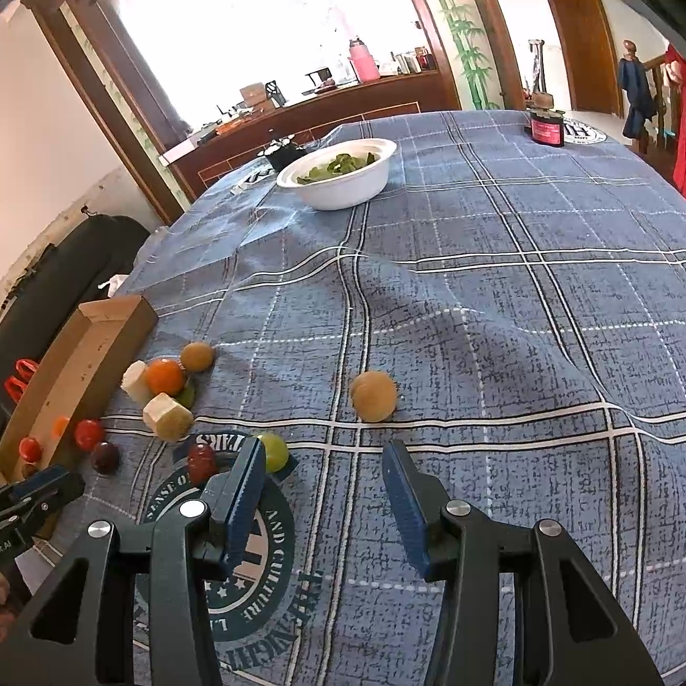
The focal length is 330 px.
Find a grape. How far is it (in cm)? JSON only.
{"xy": [274, 451], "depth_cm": 17.7}
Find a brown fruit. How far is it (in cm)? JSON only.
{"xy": [373, 396], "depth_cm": 17.1}
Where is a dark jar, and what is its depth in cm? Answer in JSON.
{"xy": [545, 127], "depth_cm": 30.6}
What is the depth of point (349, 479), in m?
0.166
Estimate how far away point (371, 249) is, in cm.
28.3
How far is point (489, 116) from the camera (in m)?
0.401
